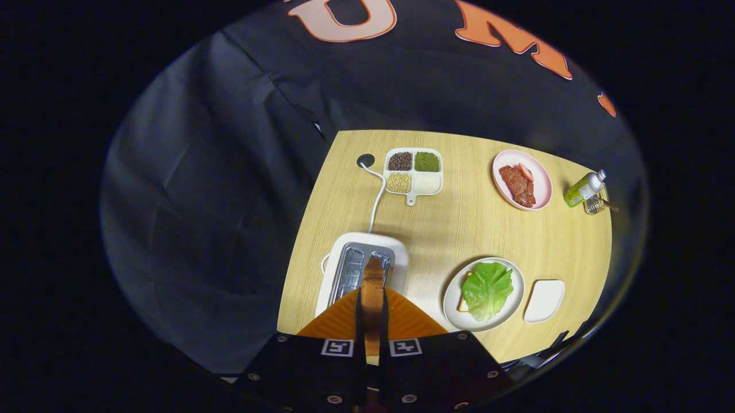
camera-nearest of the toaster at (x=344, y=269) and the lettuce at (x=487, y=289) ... the toaster
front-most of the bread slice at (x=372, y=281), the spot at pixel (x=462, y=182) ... the bread slice at (x=372, y=281)
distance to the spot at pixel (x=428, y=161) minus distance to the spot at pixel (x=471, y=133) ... -0.10m
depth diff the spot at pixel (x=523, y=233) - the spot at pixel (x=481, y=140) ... -0.14m
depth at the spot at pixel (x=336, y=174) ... 0.55m
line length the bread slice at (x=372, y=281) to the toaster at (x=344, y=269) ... 0.16m
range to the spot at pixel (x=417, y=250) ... 0.42m
